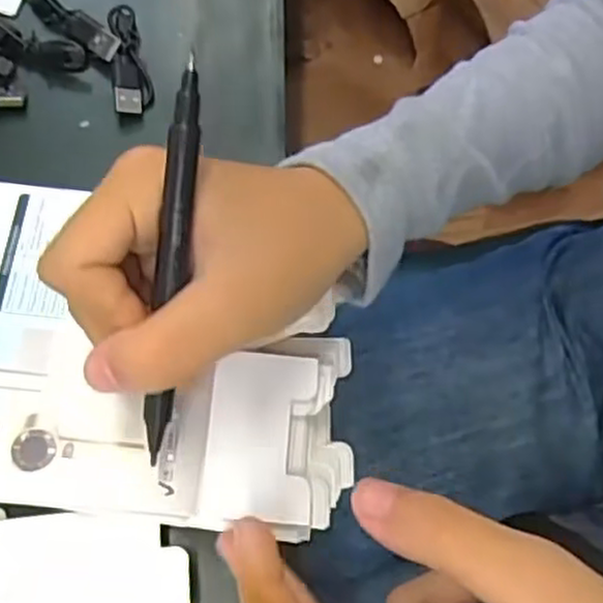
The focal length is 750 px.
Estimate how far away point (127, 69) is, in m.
0.360
